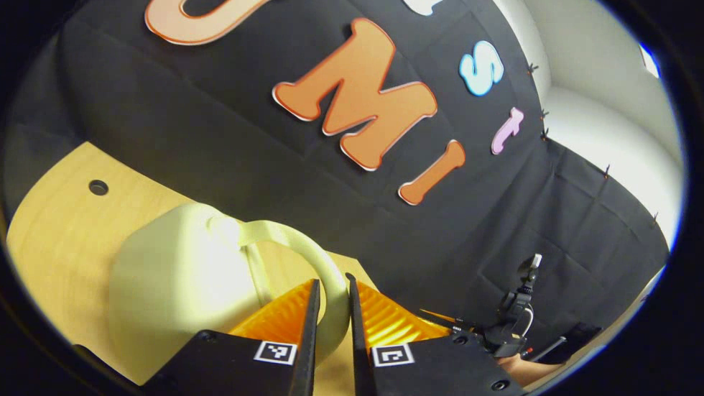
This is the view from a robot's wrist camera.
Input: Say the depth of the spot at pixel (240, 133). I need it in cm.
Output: Looks like 47.2 centimetres.
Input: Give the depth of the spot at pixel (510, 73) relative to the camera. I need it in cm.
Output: I'd estimate 63.8 centimetres.
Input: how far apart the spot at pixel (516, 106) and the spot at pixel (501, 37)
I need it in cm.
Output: Just about 38.3 centimetres.
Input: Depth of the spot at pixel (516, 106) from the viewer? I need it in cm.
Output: Somewhere near 77.3 centimetres.
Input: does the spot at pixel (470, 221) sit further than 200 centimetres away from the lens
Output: nope
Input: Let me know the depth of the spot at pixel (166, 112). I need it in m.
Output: 0.355 metres.
